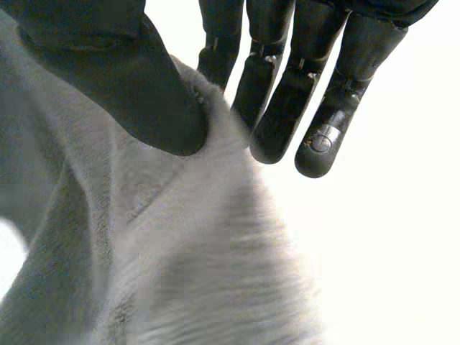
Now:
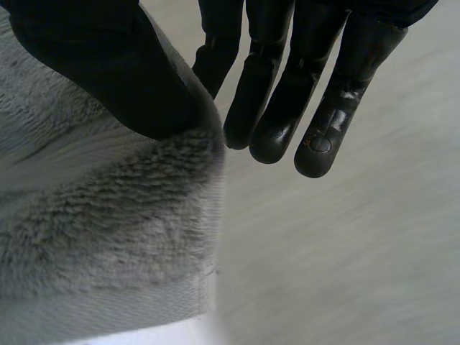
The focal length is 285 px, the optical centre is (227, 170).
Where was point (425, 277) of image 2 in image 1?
out of view
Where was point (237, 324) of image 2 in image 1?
out of view
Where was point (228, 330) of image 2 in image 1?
out of view
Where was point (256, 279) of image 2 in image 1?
out of view
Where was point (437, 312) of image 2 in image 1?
out of view
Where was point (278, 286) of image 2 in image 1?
out of view
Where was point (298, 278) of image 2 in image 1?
out of view
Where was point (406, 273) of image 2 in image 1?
out of view
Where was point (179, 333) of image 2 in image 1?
out of view
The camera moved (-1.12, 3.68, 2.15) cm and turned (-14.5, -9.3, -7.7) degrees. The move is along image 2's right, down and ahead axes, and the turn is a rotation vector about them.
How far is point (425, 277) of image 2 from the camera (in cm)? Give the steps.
Match in image 1: out of view, so can't triangulate
Depth by eye: about 47.5 cm
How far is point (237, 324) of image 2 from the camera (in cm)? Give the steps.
Match in image 1: out of view, so can't triangulate
Depth by eye: about 55.9 cm
